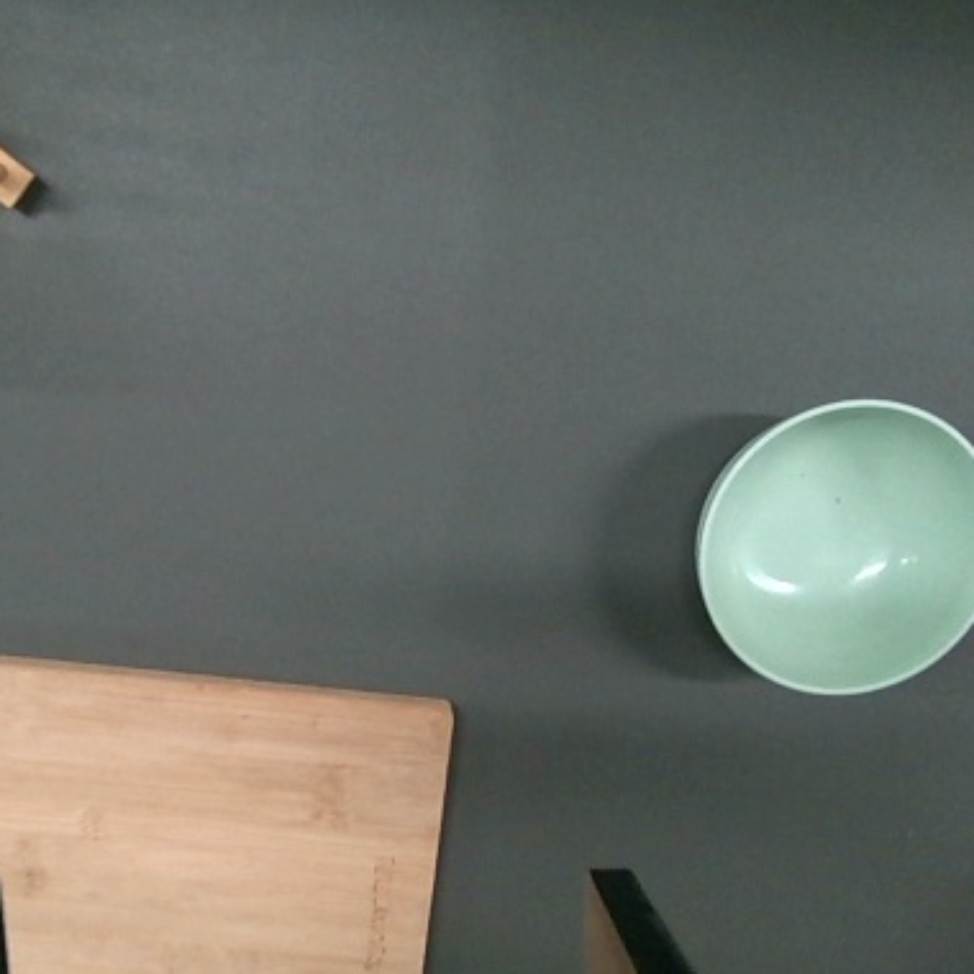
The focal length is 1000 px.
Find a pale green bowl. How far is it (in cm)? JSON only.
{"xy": [852, 526], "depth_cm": 48.2}
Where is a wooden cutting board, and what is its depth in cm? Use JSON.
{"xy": [208, 847], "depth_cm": 51.9}
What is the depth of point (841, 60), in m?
0.45
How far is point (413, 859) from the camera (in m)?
0.52
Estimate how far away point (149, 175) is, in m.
0.46
